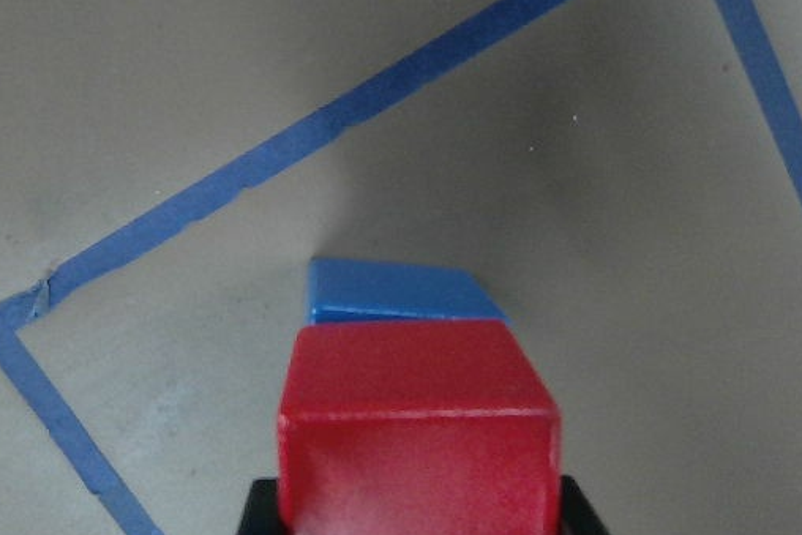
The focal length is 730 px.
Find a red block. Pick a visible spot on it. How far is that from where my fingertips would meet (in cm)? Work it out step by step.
Where the fingertips would meet: pixel (410, 516), depth ≈ 16.0 cm
Red block: pixel (422, 425), depth ≈ 13.1 cm
Ahead = object depth - fingertip depth = 13.1 - 16.0 = -2.9 cm
Right of the fingertips ≈ 0.0 cm
Down from the fingertips ≈ -2.7 cm
Straight-line distance = √(ahead² + right² + down²) = √((-2.9)² + 0.0² + (-2.7)²) = 4.0 cm
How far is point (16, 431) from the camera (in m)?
0.228
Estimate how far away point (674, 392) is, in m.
0.240
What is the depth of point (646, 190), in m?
0.223
